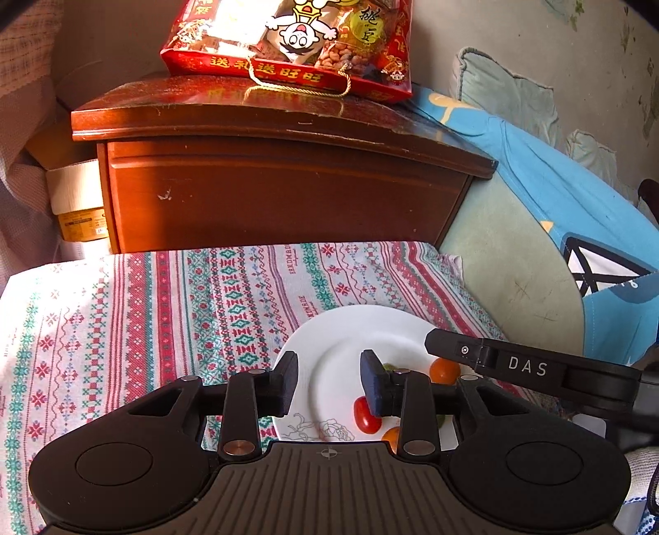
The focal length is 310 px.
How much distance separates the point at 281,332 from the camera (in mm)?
264

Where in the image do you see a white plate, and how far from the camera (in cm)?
[350, 329], 28.1 cm

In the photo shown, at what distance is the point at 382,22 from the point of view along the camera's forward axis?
0.335 m

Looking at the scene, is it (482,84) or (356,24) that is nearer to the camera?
(356,24)

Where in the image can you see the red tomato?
(365, 416)

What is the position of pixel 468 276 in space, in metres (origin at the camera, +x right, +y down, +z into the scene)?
(0.196, -0.011, 0.410)

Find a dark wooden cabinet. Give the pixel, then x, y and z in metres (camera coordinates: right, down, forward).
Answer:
(280, 194), at (-0.052, -0.093, 0.306)

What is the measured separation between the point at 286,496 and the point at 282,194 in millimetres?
295

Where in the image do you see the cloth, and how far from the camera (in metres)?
(124, 329), 0.222 metres

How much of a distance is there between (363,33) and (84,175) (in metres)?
0.448

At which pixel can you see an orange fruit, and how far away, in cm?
[445, 369], 25.1 cm

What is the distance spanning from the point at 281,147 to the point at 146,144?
12.9 cm

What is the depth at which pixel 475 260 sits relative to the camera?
0.395 m

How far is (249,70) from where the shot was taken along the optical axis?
340 millimetres

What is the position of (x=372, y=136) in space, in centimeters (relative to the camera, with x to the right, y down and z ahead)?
(4.1, -14.4, 27.3)

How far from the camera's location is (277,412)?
99 millimetres

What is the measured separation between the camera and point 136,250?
0.950 ft

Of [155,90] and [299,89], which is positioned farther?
[299,89]

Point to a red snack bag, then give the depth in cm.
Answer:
[297, 45], 33.9 cm

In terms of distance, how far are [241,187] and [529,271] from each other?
33.8 cm

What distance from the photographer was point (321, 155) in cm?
28.6

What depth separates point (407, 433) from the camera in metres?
0.066
